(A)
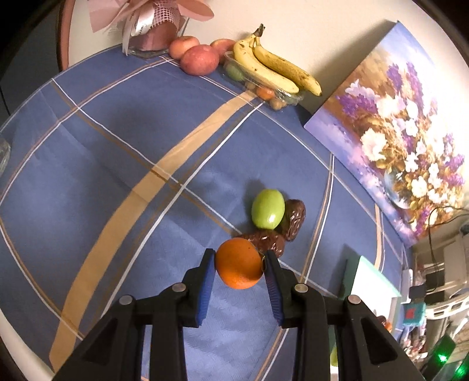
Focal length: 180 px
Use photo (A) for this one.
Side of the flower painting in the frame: right.
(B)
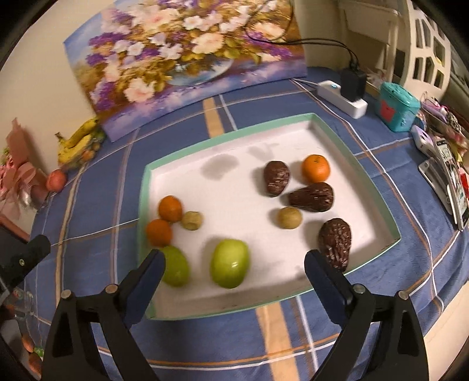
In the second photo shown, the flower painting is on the left.
